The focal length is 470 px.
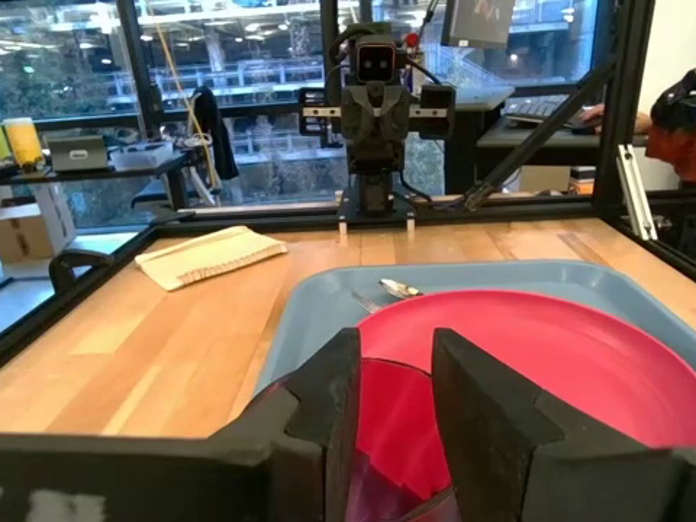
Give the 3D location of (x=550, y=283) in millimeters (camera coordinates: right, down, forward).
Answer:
(241, 27, 555)

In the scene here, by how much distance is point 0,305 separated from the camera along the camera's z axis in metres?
2.600

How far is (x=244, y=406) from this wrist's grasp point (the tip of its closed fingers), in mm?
322

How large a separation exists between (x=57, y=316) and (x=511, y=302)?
53.3cm

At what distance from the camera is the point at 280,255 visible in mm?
739

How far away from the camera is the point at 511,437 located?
63 mm

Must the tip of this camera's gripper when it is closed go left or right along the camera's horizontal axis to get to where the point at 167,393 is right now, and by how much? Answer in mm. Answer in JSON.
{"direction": "left", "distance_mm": 175}

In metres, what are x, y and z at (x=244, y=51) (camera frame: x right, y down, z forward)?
(-0.679, -1.374, 3.081)

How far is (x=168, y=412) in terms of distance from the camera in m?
0.400

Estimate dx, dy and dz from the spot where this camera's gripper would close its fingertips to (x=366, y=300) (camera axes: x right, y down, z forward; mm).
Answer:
(10, 26, 434)

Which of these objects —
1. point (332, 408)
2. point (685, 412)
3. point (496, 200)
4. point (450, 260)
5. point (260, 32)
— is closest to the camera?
point (332, 408)

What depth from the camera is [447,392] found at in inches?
3.56

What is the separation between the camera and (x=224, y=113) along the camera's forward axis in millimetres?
3199

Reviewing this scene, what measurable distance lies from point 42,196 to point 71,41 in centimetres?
104.5

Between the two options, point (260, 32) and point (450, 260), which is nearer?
point (450, 260)

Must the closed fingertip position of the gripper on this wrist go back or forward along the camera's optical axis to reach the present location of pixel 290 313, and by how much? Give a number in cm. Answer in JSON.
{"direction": "forward", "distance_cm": 36.9}

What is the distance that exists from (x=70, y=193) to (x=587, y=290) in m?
3.519

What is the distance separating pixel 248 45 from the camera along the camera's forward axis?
3071 mm

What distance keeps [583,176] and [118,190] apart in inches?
119.91

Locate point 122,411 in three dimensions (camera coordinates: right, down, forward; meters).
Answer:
(-0.195, 0.130, 0.404)

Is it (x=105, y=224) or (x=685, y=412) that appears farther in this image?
(x=105, y=224)

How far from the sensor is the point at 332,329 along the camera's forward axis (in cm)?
49.6

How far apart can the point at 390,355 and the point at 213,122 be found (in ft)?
8.827

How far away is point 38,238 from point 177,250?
2.779 m

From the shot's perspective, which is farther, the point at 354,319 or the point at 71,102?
the point at 71,102

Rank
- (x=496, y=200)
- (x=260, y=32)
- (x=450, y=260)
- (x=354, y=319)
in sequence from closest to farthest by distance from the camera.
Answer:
(x=354, y=319)
(x=450, y=260)
(x=496, y=200)
(x=260, y=32)

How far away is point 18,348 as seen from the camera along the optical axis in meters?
0.512
